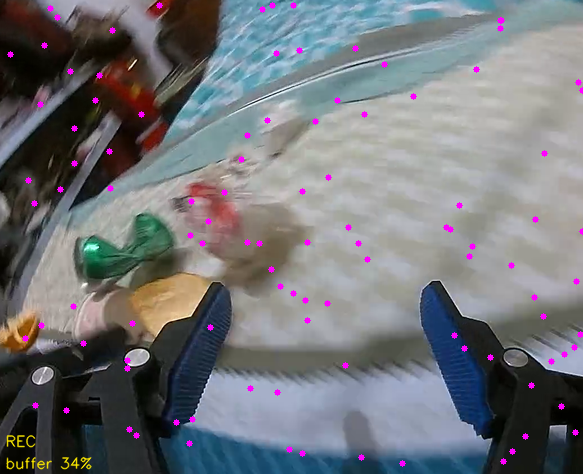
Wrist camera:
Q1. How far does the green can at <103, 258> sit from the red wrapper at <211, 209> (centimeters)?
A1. 12.5

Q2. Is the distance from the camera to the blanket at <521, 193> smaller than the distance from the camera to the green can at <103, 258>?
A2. Yes.

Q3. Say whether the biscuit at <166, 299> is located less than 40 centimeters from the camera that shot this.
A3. Yes.

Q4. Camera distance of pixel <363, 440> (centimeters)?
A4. 14.6

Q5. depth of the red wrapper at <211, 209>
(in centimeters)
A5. 24.0

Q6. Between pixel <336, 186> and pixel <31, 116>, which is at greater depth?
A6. pixel <31, 116>

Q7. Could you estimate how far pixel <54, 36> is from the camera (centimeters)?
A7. 128.5

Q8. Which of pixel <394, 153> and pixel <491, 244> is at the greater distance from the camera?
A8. pixel <394, 153>

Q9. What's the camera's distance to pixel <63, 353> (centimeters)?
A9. 16.7

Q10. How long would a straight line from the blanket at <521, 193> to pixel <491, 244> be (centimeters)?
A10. 4.2

